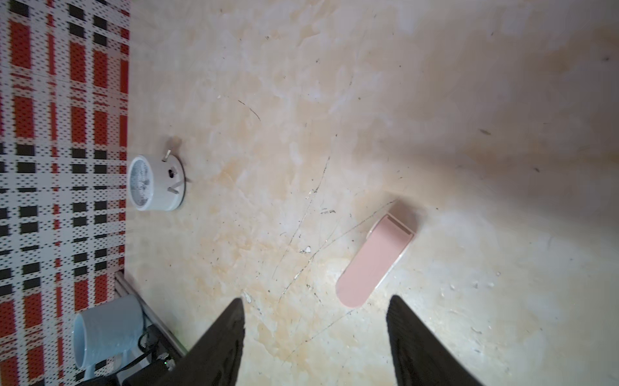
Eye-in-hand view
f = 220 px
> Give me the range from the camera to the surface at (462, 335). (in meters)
0.153
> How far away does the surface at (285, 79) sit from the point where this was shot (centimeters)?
22.8
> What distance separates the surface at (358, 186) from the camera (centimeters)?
19.0
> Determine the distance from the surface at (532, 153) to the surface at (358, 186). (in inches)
4.4
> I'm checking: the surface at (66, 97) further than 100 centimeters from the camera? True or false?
false
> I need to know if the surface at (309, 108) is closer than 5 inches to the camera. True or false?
false
